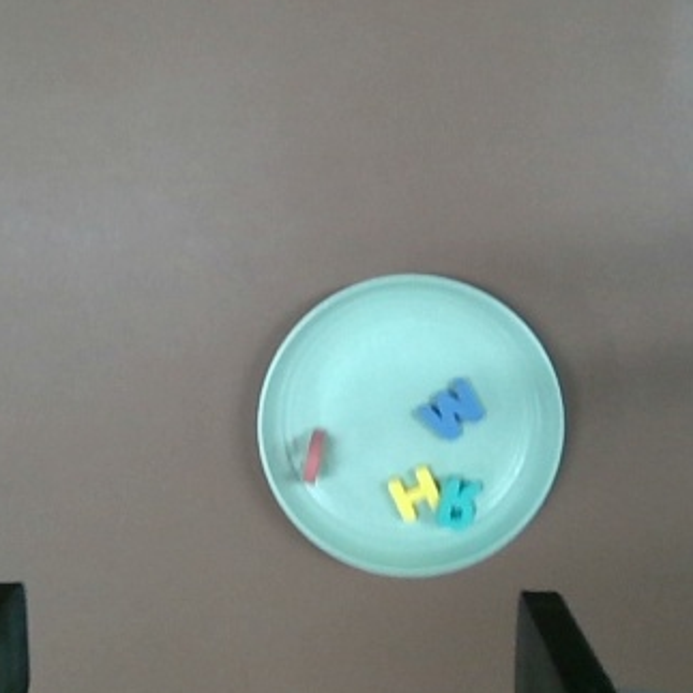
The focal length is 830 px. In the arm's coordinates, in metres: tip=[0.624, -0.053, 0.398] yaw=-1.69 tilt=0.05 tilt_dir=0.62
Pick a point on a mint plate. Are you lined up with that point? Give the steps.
Mint plate: pixel (352, 352)
Spot straight below the gripper: (330, 377)
Error right in the picture ≈ 0.015 m
Error up in the picture ≈ 0.017 m
Picture right, in the arm's axes = (cos(yaw), sin(yaw)) = (cos(-1.69), sin(-1.69)) = (-0.119, -0.993)
Picture up, in the arm's axes = (-sin(yaw), cos(yaw)) = (0.993, -0.119)
Move = error right * picture right + error up * picture up = 0.015 * (-0.119, -0.993) + 0.017 * (0.993, -0.119) = (0.015, -0.017) m
New position = tip + move = (0.624, -0.053) + (0.015, -0.017) = (0.639, -0.070) m
Distance to move = sqrt(0.015^2 + (-0.017)^2) = 0.023 m
Lined up (within 0.02 m)? 0.023 >= 0.02, so no
